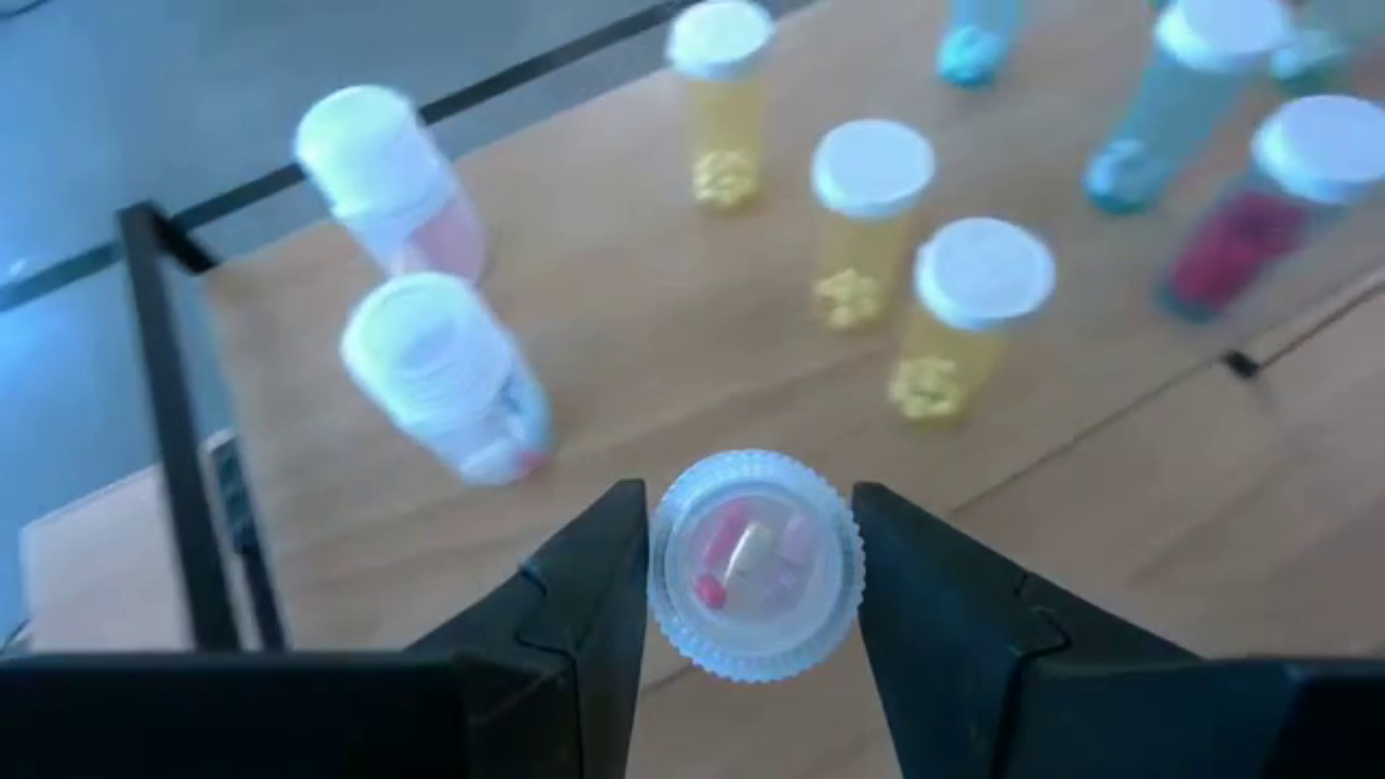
how long the dark pink content in real life
4.2 cm.

How wide is the dark pink content from the gripper's point of view?
2.1 cm.

The dark pink content at pixel (x=1280, y=206) and the black corner post at pixel (x=178, y=412): distance?
28.6 cm.

